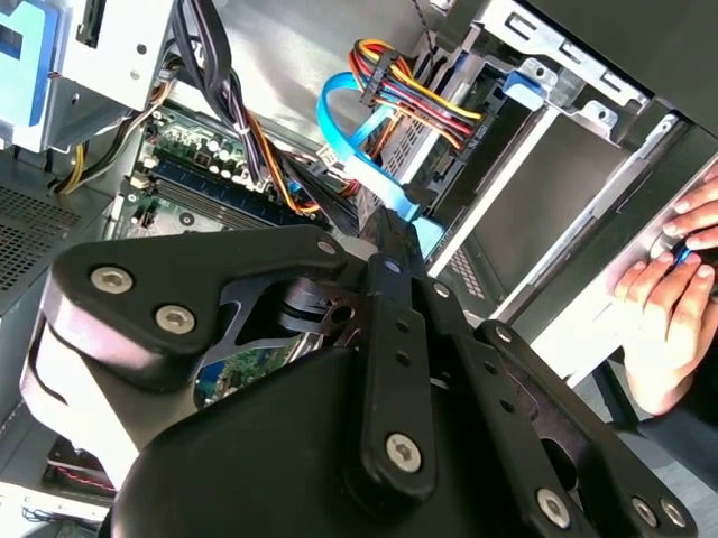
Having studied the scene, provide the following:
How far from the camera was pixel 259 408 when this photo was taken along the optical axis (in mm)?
68

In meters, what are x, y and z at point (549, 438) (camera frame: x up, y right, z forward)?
(-0.039, 0.043, 0.099)

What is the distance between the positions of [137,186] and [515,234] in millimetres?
271

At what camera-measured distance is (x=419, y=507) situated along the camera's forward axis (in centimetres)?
6.2

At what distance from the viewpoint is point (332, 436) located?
0.069 metres

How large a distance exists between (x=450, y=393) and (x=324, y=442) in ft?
0.109

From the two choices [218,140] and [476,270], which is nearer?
[476,270]

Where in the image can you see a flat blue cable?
(360,147)

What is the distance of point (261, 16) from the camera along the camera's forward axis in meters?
0.301

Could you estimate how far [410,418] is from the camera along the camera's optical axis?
0.070 metres

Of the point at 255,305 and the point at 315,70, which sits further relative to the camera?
the point at 315,70

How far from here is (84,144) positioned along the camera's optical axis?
0.307m

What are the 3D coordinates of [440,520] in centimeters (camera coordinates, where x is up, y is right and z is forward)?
(-3.7, 1.2, 6.4)

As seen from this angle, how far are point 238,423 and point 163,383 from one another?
0.016m

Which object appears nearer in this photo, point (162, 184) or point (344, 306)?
point (344, 306)

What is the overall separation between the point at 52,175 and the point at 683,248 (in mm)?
540

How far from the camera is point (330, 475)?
0.063 m

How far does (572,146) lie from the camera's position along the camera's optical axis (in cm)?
26.2
